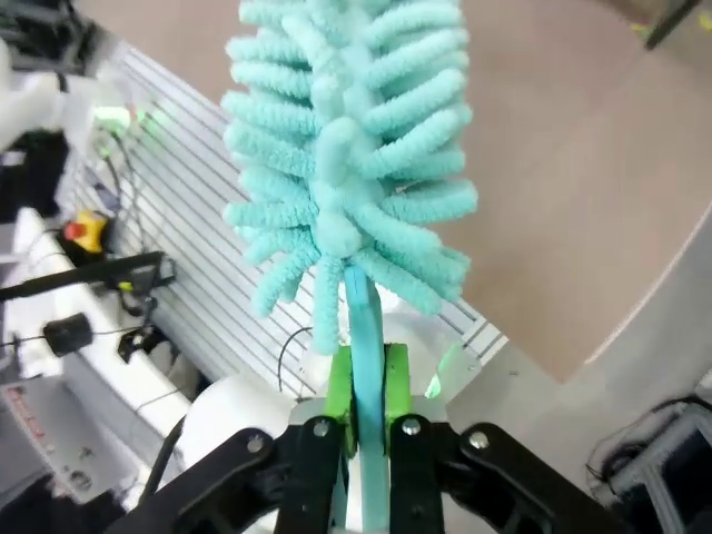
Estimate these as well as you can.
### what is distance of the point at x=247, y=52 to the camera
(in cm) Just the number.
10.0

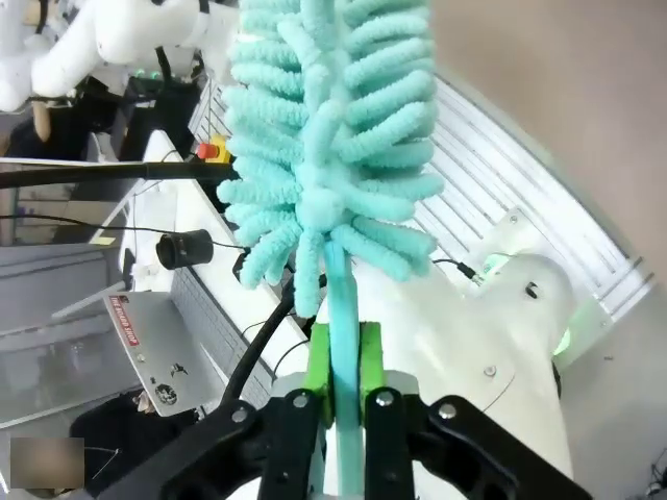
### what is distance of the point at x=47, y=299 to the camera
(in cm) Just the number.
275.2

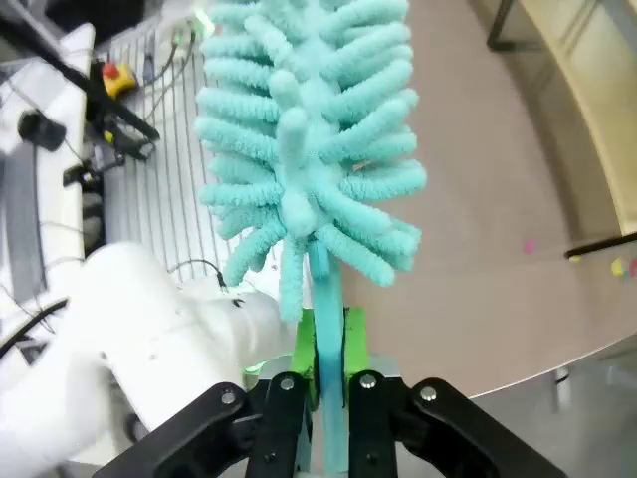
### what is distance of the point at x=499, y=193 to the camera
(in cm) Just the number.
52.5

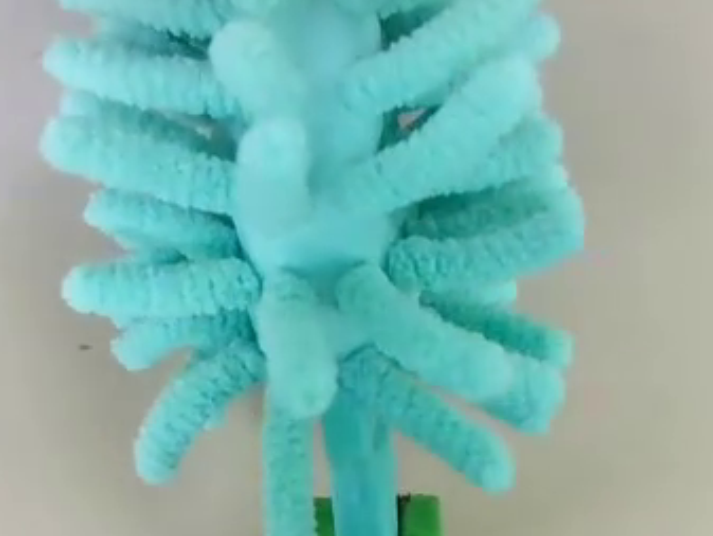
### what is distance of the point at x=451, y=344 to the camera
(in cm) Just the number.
10.1

